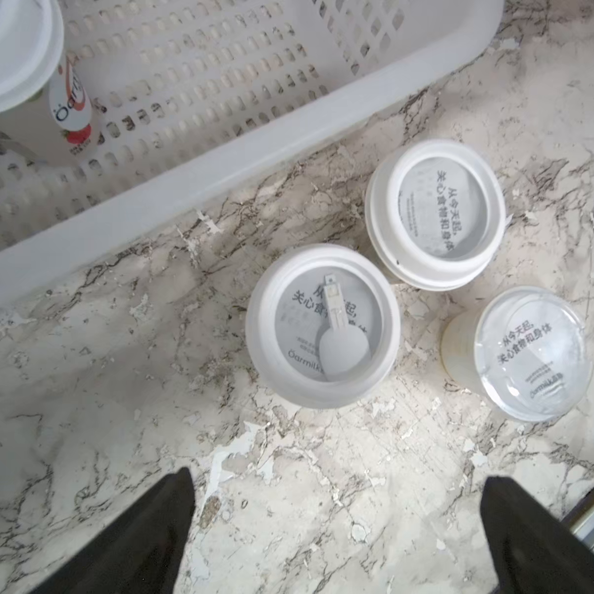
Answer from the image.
Input: how far do my fingers have to go to hit the white basket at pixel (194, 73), each way
A) 9 centimeters left, 12 centimeters down, 19 centimeters forward B) 9 centimeters right, 12 centimeters down, 19 centimeters forward C) 9 centimeters left, 12 centimeters up, 19 centimeters forward D) 9 centimeters right, 12 centimeters up, 19 centimeters forward
Output: C
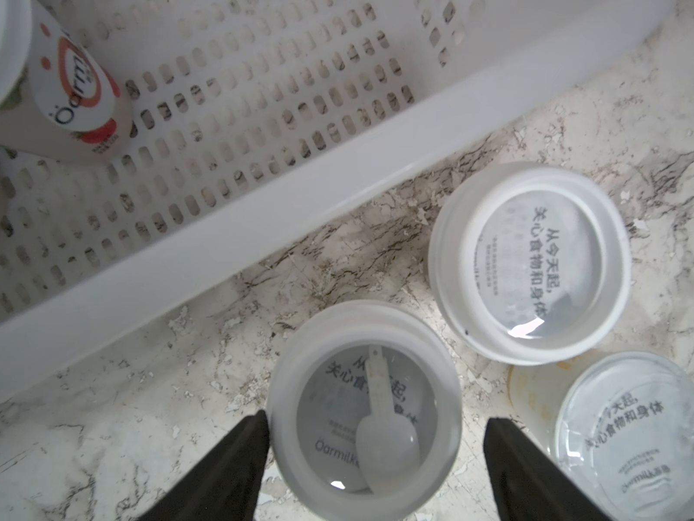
Input: how far do my fingers have to go to hit the yogurt cup at pixel (40, 102), each way
A) 12 centimeters right, 9 centimeters up, 6 centimeters forward B) 12 centimeters left, 9 centimeters up, 6 centimeters forward C) 12 centimeters right, 9 centimeters down, 6 centimeters forward D) 12 centimeters left, 9 centimeters down, 6 centimeters forward
Output: B
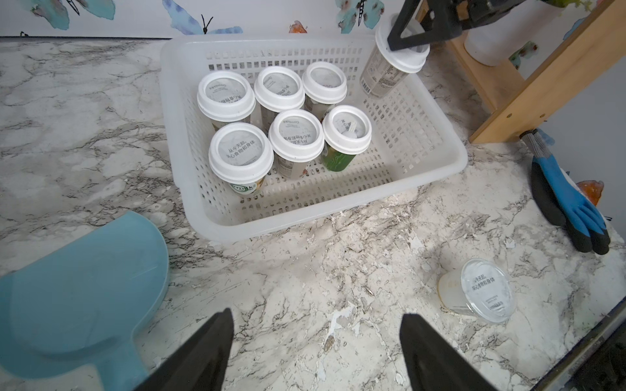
Input: how far do my fingers have to go to hit the lid at pixel (240, 150), each way
A) 8 centimeters left, 2 centimeters down, 18 centimeters forward B) 8 centimeters right, 2 centimeters down, 18 centimeters forward C) 8 centimeters left, 2 centimeters up, 18 centimeters forward D) 8 centimeters right, 2 centimeters up, 18 centimeters forward
Output: C
